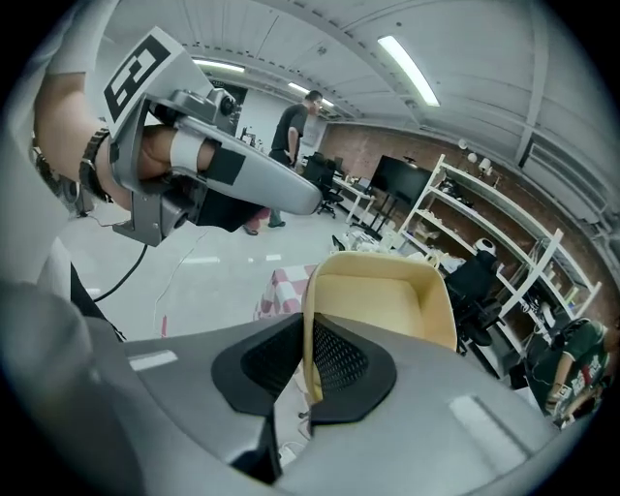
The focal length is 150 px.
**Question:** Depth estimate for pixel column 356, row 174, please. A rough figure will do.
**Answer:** 362 centimetres

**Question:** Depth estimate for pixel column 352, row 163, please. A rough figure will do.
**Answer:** 370 centimetres

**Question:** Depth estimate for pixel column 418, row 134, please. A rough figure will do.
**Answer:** 215 centimetres

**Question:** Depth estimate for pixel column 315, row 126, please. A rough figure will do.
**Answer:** 439 centimetres

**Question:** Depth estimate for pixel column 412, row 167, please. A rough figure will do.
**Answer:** 206 centimetres

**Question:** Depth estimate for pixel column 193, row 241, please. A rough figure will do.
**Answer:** 125 centimetres

